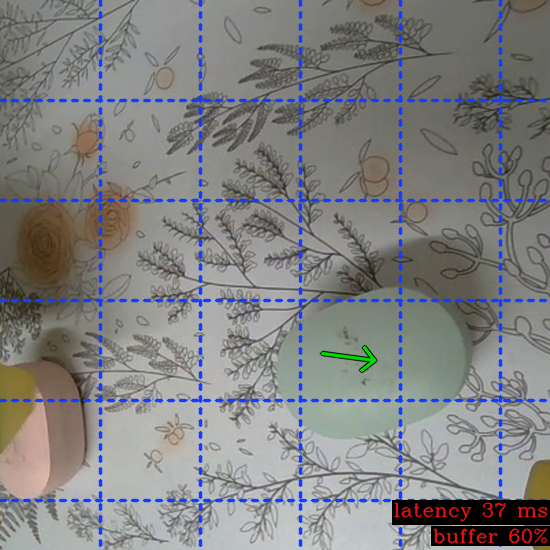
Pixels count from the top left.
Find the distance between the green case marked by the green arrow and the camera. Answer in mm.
Estimated at 154 mm.
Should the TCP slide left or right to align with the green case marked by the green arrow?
For the green case marked by the green arrow, it's right.
